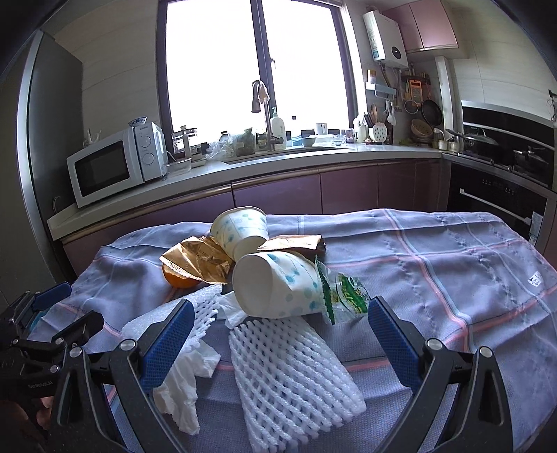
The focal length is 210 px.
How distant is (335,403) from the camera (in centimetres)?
10.2

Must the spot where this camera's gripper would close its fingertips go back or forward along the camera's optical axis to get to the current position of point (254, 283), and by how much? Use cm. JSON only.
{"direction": "forward", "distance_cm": 4.5}

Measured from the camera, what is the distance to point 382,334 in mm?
91

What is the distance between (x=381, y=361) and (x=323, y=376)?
0.06m

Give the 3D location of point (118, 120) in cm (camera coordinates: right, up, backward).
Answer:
(-92.5, 69.3, -81.3)

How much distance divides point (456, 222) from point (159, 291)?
20.69 inches

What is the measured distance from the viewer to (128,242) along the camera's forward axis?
409mm

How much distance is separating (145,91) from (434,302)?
146.6 centimetres

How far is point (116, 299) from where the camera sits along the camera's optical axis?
0.25 m

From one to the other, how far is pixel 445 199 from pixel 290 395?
1584 millimetres

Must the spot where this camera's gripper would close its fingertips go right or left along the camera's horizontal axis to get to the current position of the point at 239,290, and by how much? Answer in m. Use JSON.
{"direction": "left", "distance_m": 0.037}

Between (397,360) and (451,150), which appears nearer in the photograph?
(397,360)

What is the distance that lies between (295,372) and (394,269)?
188mm

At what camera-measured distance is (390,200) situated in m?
1.01

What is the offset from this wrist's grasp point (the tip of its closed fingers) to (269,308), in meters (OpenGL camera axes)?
(-0.009, -0.016, -0.034)

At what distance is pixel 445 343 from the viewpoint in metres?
0.14

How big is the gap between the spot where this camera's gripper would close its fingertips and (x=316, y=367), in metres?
0.06

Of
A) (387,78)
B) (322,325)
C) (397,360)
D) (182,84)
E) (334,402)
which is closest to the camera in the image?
(397,360)

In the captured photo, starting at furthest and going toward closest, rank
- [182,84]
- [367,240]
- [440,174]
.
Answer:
[440,174], [182,84], [367,240]

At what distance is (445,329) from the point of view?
0.487ft

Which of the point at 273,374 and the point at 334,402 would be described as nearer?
the point at 334,402

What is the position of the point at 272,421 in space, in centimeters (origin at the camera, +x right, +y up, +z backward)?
(-0.5, -11.1, -9.8)

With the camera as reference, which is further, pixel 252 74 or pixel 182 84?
pixel 252 74

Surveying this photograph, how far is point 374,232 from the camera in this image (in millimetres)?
329

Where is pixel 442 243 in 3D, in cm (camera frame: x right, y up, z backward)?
(26.9, -0.2, -27.9)

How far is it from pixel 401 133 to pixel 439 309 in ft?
6.16

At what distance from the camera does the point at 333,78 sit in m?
1.31
